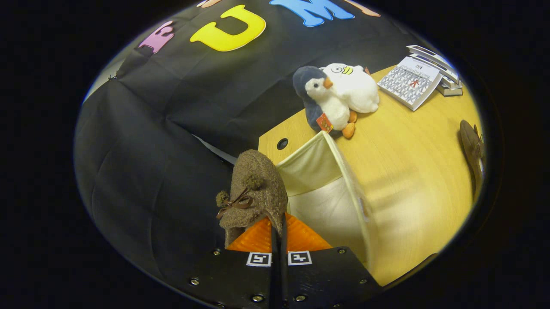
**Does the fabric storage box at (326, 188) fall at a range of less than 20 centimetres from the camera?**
no

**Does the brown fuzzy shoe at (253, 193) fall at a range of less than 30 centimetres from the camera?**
yes

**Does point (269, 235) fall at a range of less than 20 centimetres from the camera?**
yes

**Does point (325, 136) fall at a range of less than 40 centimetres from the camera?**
yes

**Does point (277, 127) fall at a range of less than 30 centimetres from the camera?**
no

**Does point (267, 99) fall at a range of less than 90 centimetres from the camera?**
yes

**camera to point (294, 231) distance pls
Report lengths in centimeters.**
about 10.6 centimetres

